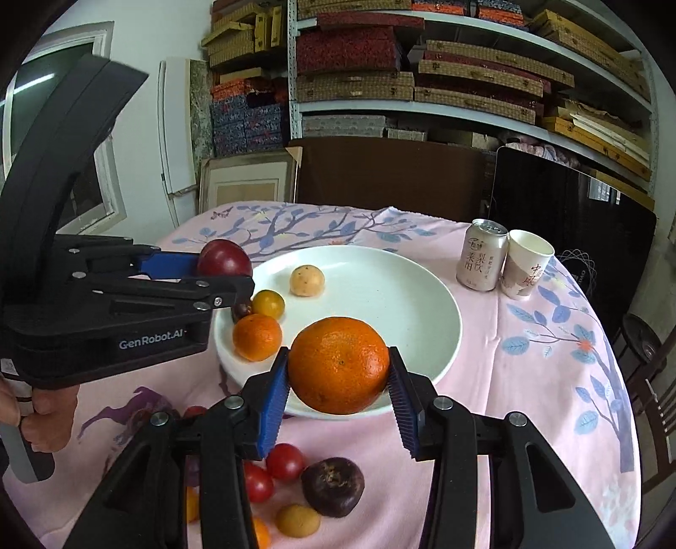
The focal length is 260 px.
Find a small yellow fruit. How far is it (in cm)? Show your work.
Pixel: (306, 281)
Opposite edges: (290, 280), (324, 280)
Size in the image = 324 - 290 = 34 px
True size ≈ 4.2 cm
Depth = focal length * true size / size in the image = 260 * 4.2 / 34 = 32.1 cm
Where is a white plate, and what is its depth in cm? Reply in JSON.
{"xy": [381, 288], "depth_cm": 33.2}
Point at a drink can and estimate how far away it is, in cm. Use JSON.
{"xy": [484, 248], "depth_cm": 29.9}
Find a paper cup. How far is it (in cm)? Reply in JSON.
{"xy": [529, 252], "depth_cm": 26.4}
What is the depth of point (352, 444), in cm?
17.9
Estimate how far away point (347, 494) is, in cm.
13.1
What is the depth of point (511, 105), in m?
0.678
